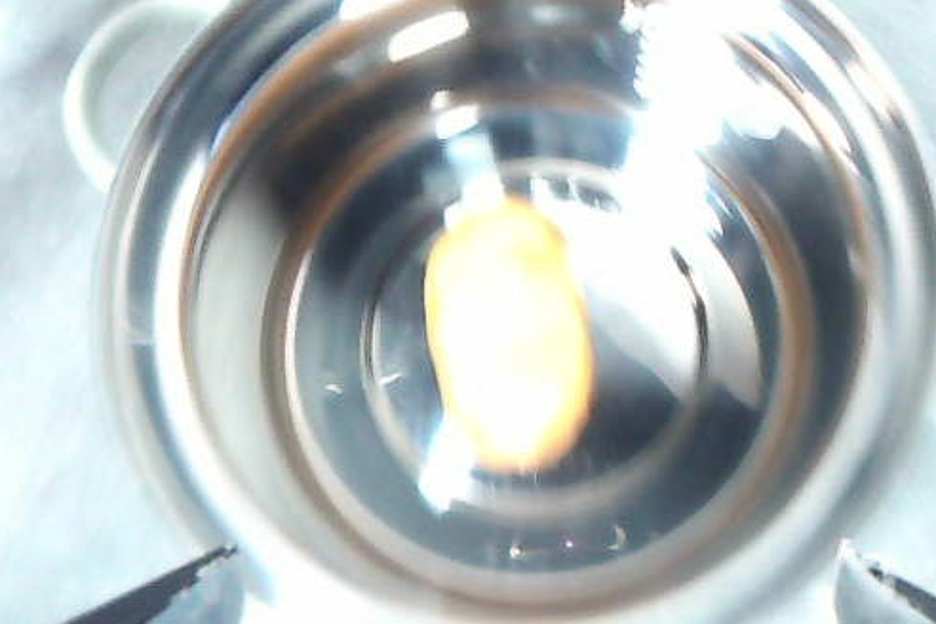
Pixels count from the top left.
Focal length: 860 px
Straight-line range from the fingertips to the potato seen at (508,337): 134 mm.
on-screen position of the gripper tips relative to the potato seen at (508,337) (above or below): Below.
